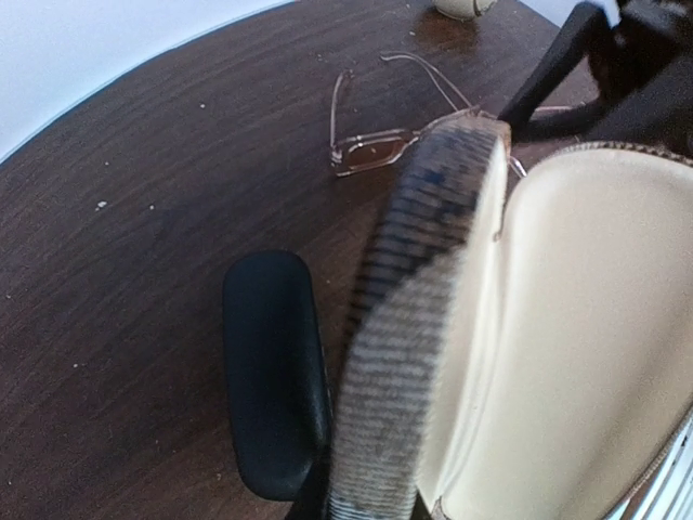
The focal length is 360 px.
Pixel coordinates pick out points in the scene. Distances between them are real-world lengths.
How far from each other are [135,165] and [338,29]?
0.294m

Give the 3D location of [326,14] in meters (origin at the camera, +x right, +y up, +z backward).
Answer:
(-0.040, 0.343, -0.406)

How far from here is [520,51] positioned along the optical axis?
425 millimetres

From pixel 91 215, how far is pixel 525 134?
336 millimetres

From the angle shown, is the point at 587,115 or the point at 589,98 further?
the point at 589,98

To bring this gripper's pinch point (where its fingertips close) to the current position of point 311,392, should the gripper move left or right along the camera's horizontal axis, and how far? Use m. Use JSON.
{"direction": "left", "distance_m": 0.027}

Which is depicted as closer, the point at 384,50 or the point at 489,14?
the point at 384,50

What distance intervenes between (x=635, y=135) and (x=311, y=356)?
7.54 inches

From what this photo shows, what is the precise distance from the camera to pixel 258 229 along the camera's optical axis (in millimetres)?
275

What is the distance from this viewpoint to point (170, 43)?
36.5cm

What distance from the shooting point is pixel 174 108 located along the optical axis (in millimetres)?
317

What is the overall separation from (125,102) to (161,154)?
0.110 meters

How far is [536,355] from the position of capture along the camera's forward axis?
0.322 ft

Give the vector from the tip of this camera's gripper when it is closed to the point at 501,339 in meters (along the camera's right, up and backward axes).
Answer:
(0.041, 0.033, -0.006)

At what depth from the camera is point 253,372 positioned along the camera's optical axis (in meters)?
0.202

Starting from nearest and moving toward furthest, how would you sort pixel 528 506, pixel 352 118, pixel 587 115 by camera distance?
pixel 528 506 < pixel 587 115 < pixel 352 118

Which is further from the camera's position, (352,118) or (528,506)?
(352,118)

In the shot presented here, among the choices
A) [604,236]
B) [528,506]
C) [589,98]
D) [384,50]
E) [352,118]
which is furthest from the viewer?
[589,98]

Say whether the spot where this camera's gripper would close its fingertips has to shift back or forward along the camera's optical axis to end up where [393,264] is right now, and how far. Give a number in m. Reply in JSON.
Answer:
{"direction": "back", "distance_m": 0.044}

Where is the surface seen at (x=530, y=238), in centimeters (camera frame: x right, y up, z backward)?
(4.5, 0.8, -8.8)

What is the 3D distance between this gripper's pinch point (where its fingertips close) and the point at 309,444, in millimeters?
110

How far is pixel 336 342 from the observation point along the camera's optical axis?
24.8 cm

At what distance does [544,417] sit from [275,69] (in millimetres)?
393

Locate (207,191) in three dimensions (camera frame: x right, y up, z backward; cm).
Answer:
(-12.5, 6.7, -28.4)

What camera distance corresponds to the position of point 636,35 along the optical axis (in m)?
0.091

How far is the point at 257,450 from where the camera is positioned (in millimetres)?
186

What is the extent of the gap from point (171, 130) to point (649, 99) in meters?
0.362
